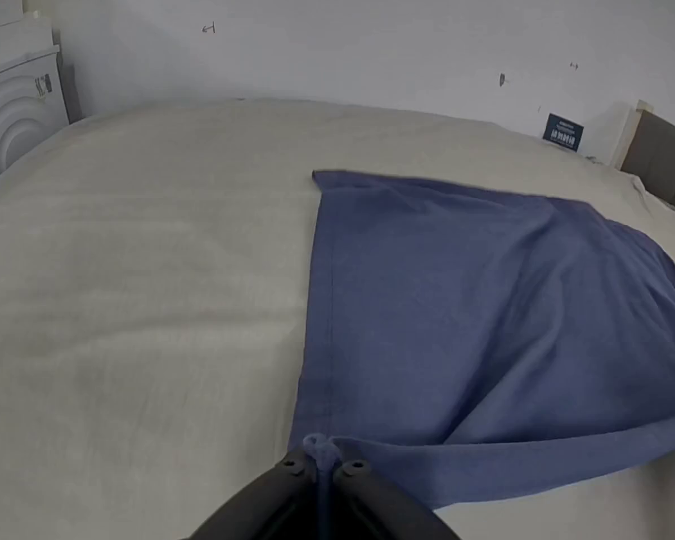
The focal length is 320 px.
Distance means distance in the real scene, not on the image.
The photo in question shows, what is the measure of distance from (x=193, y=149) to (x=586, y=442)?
0.647m

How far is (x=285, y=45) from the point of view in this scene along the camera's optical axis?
0.874 m

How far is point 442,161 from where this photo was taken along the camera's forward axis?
0.541 meters

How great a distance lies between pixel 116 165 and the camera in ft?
1.528

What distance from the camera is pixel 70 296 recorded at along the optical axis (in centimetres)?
23.8

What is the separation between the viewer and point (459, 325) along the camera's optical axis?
236 mm

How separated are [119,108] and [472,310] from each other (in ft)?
4.568

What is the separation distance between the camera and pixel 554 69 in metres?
0.825

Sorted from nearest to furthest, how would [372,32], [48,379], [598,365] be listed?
1. [48,379]
2. [598,365]
3. [372,32]

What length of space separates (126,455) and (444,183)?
46.2cm

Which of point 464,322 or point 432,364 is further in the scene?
point 464,322

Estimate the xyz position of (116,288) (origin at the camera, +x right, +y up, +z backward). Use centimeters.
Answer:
(-20.7, -1.2, -25.2)

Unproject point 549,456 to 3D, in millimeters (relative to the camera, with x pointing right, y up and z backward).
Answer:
(141, -116, -153)

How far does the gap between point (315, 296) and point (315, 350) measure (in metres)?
0.052

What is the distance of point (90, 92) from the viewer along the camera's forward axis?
35.95 inches

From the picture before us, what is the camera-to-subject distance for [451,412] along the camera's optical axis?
0.185 m
